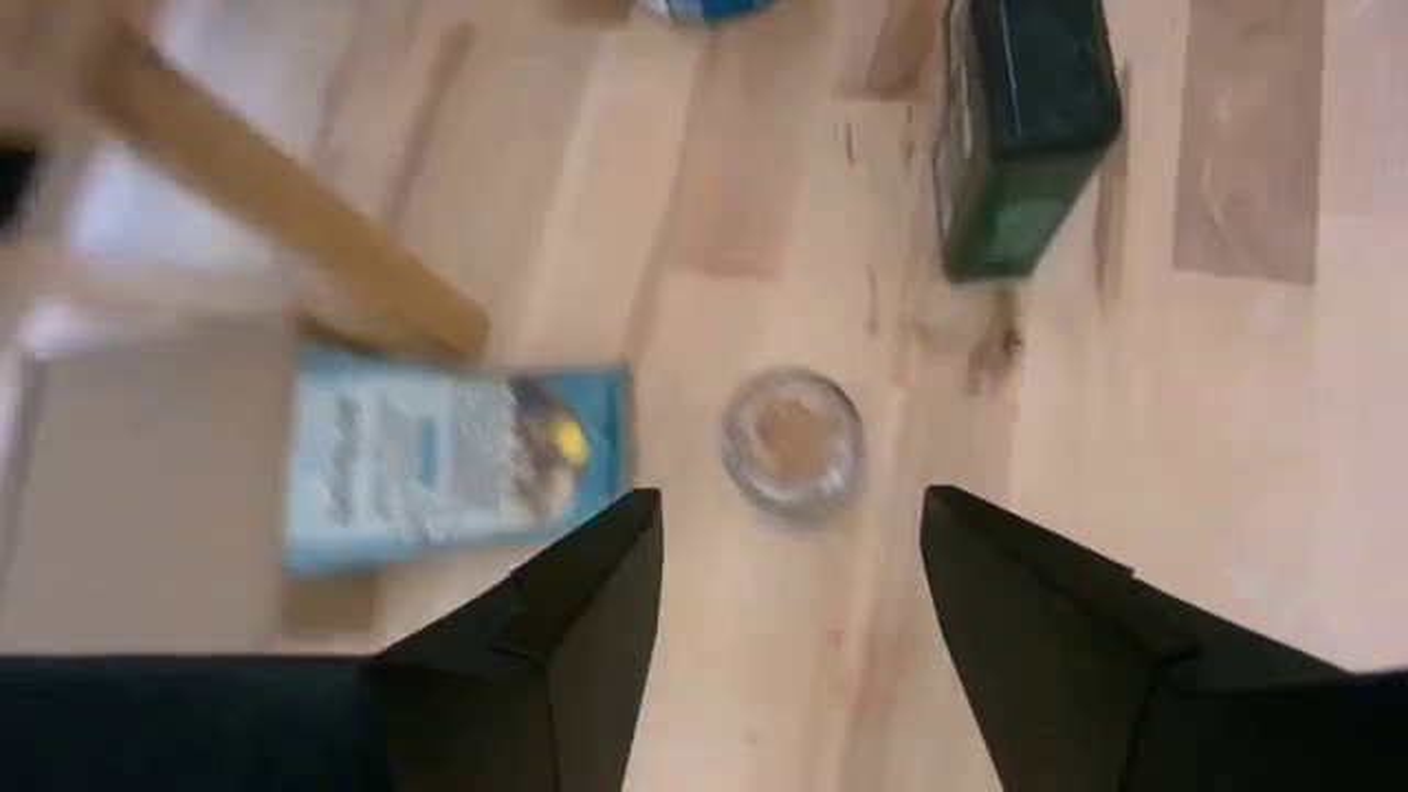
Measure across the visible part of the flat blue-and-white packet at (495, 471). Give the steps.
Physical span ≈ 10.5 cm
Edge pixels: (286, 458), (625, 480)
Span in the image = √((625 - 286)² + (480 - 458)²) = 340 px
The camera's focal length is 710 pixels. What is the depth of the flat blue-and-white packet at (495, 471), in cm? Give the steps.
Depth = focal length · physical span / span in the image = 710 · 10.5 / 340 = 21.9 cm
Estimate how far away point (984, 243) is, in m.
0.227
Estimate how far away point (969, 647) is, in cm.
9.0
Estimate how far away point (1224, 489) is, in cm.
22.4
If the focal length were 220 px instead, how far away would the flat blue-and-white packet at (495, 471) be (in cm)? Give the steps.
Depth = focal length · physical span / span in the image = 220 · 10.5 / 340 = 6.8 cm
